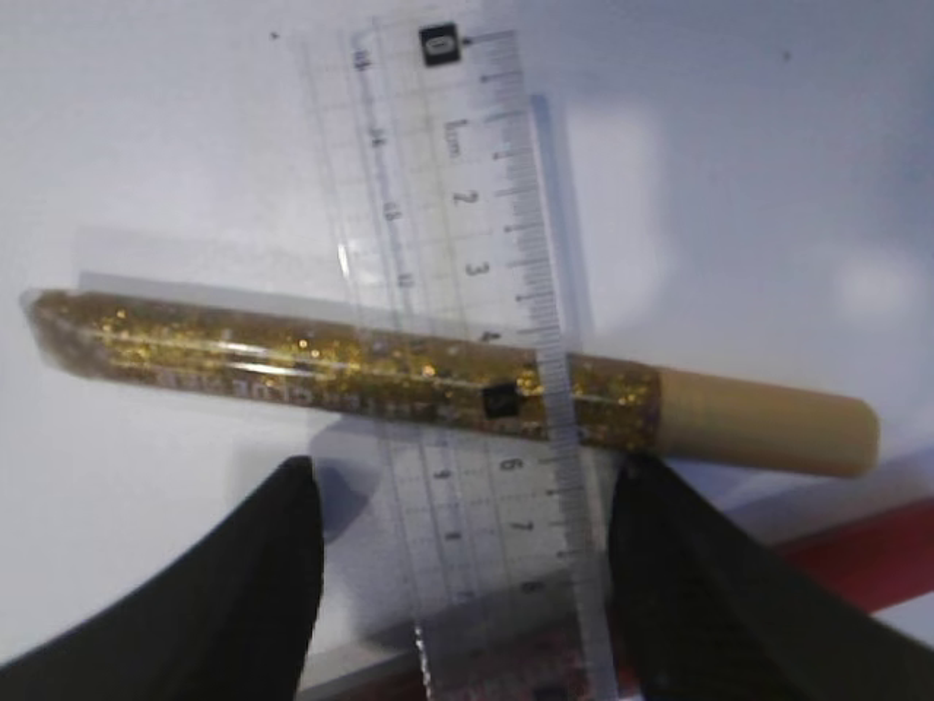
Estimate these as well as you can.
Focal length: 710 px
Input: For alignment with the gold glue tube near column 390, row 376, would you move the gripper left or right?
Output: left
